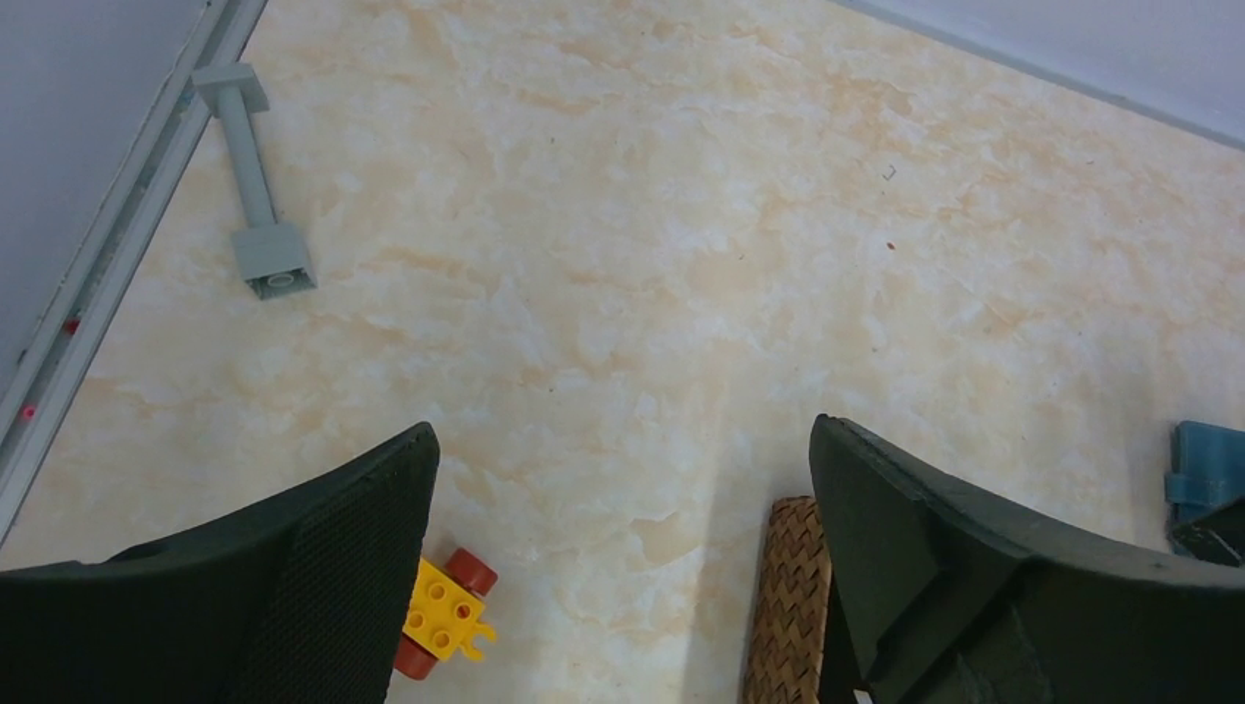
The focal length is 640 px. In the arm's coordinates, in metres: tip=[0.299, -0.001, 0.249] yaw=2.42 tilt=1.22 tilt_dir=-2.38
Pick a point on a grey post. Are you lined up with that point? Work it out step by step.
Grey post: at (262, 220)
Going straight down, the gripper lands at: (539, 520)
Offset right in the picture ≈ -0.166 m
Offset up in the picture ≈ 0.156 m
Picture right, in the arm's axes = (cos(yaw), sin(yaw)) = (cos(2.42), sin(2.42)) = (-0.751, 0.661)
Picture up, in the arm's axes = (-sin(yaw), cos(yaw)) = (-0.661, -0.751)
Move = offset right * picture right + offset up * picture up = -0.166 * (-0.751, 0.661) + 0.156 * (-0.661, -0.751) = (0.022, -0.227) m
Target = tip + move = (0.299, -0.001) + (0.022, -0.227) = (0.321, -0.228) m
Distance to move = sqrt(0.022^2 + (-0.227)^2) = 0.228 m
Lined up (within 0.02 m)? 0.228 >= 0.02, so no
